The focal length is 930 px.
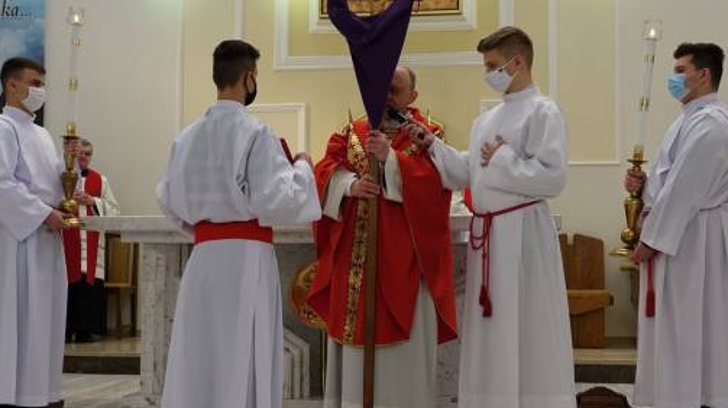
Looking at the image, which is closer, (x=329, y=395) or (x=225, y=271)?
(x=225, y=271)

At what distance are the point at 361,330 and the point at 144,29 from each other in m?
6.09

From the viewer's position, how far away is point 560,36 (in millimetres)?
8837

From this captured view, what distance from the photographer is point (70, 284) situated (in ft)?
27.4

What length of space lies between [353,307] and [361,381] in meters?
0.34

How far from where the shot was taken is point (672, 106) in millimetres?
8681

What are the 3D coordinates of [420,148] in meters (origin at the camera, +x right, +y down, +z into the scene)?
(0.27, -0.27, 4.47)

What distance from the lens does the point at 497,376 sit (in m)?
4.06

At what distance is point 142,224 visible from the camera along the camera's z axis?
5068 millimetres

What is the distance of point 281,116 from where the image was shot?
919cm

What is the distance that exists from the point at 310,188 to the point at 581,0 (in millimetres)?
5970

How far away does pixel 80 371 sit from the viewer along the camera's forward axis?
24.7 ft

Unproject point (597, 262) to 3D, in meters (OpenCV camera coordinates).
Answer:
(2.11, 0.53, 8.43)

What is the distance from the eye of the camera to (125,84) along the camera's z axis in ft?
31.2

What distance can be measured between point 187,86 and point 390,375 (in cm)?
578

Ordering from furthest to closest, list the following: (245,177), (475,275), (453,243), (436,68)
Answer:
(436,68), (453,243), (475,275), (245,177)

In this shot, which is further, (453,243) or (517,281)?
(453,243)

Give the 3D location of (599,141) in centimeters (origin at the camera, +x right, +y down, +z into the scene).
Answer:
(221, -59, 872)

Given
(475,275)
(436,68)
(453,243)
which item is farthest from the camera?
(436,68)

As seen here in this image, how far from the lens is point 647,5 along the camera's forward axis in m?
8.77

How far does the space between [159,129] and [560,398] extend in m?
6.34

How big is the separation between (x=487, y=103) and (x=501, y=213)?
4.84 meters
